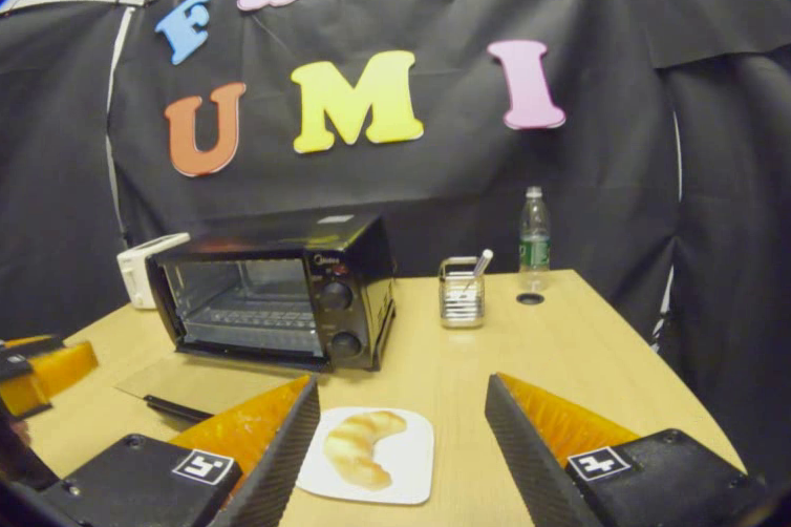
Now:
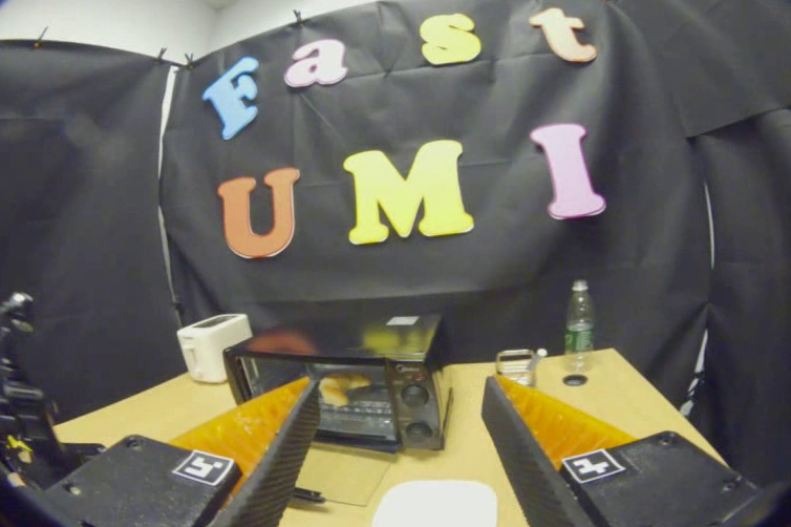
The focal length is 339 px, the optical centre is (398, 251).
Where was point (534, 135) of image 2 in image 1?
[491, 49]
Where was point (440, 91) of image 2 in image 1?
[395, 8]
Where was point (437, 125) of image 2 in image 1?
[390, 38]
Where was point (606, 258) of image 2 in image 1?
[566, 175]
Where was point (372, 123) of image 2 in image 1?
[323, 37]
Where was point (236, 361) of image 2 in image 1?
[159, 269]
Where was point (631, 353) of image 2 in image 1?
[593, 276]
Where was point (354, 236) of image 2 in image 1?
[298, 145]
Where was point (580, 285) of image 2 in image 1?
[534, 191]
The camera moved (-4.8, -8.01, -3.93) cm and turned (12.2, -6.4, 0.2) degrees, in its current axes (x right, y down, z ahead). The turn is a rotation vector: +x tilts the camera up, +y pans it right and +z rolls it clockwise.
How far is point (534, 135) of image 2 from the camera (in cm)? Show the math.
Same point in image 1: (491, 49)
Lens distortion: too large to triangulate
Depth: about 85.2 cm
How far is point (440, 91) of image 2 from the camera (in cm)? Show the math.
Same point in image 1: (395, 8)
Lens distortion: too large to triangulate
Depth: about 97.2 cm
